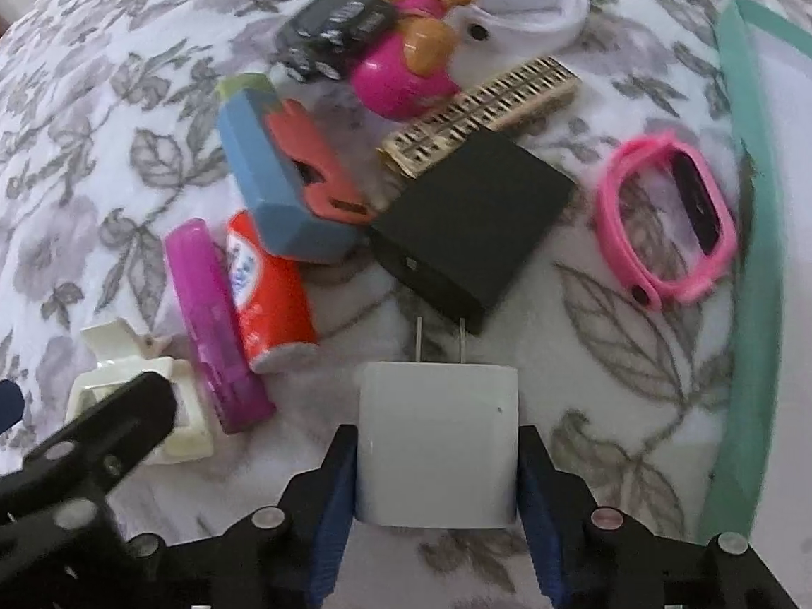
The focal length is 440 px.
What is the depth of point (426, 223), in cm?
11.5
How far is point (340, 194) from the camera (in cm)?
12.8
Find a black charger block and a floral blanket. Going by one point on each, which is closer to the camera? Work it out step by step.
Black charger block: at (465, 227), depth ≈ 11.5 cm
Floral blanket: at (140, 51), depth ≈ 19.0 cm
Depths: 11.5 < 19.0
Answer: black charger block
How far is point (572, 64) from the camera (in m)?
0.16
